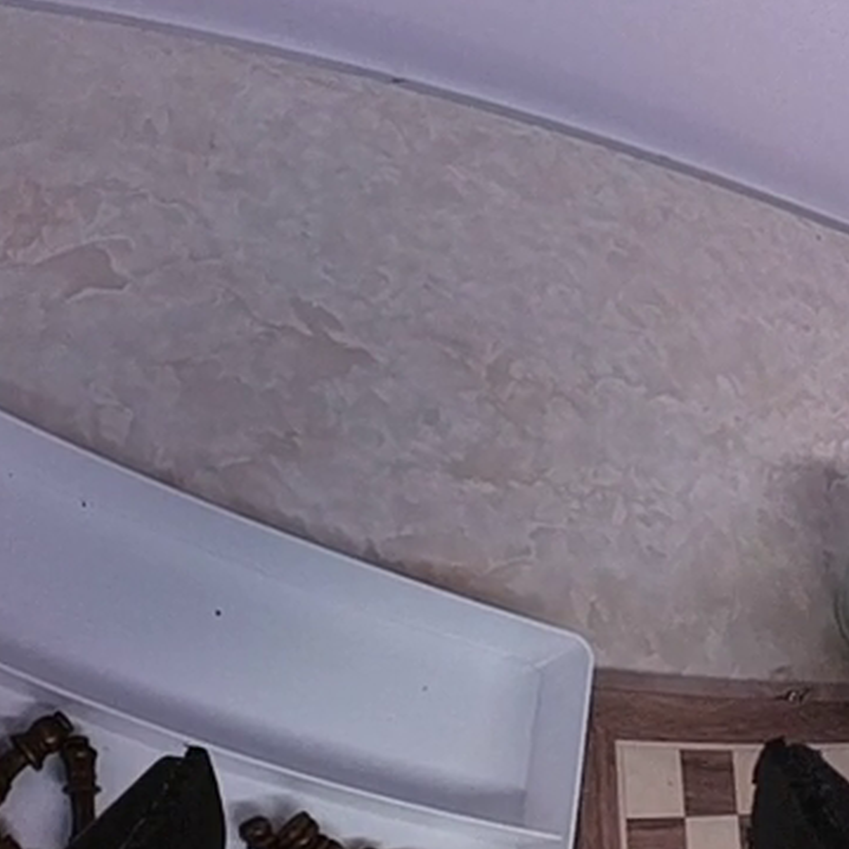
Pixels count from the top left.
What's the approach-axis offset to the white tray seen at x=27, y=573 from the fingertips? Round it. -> Around 6 inches.
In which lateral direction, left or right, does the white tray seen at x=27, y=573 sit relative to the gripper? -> Left.
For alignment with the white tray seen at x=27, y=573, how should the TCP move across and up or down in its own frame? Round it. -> 6 inches left, 4 inches down.
